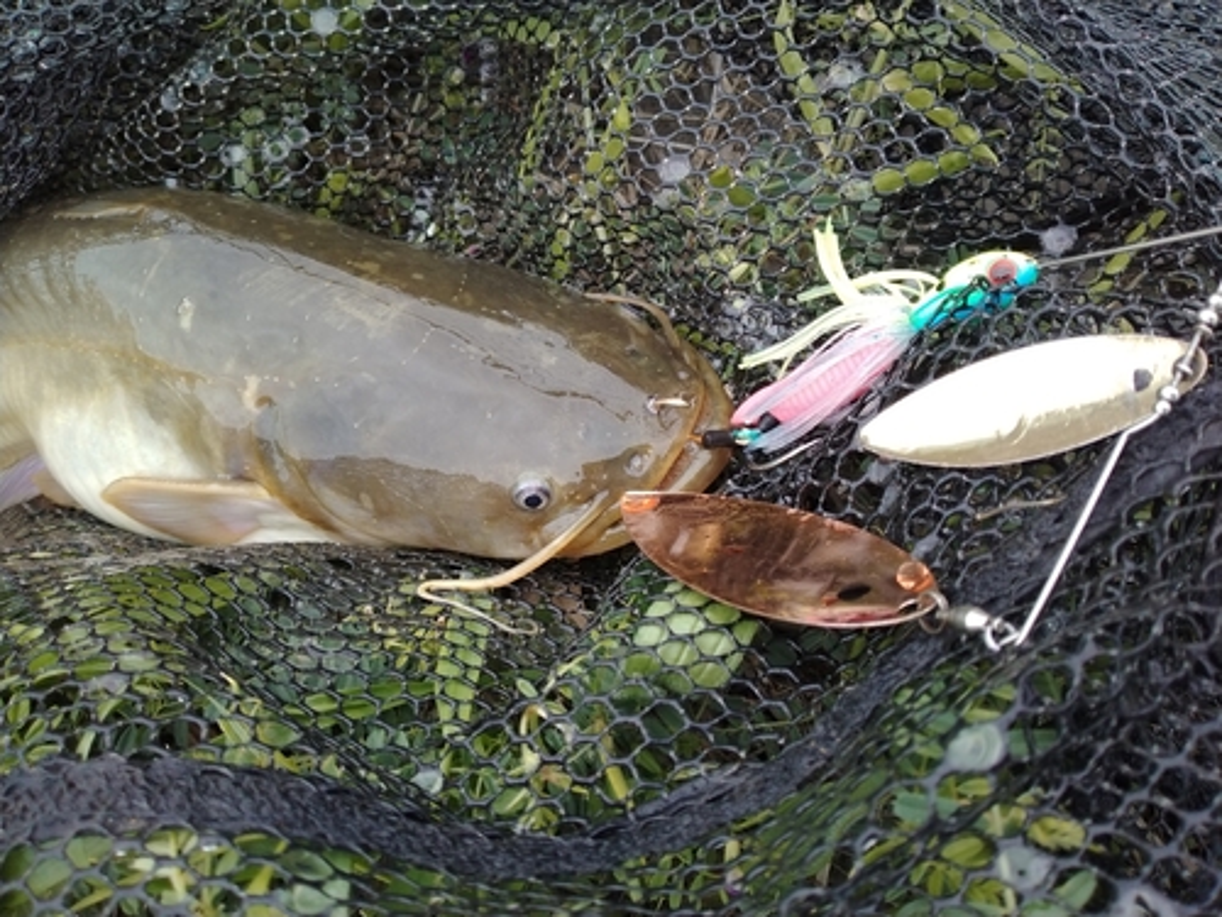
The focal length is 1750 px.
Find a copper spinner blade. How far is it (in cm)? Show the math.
Position in the image: (778, 561)
Edge pixels: (624, 519), (932, 602)
Apparent size = √((932 − 624)² + (602 − 519)²) = 319 px
Actual size ≈ 5.6 cm
Distance from the camera = focal length × actual size / apparent size = 1750 × 5.6 / 319 = 30.7 cm
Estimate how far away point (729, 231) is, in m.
0.361
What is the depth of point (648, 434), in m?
0.348
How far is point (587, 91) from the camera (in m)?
0.376
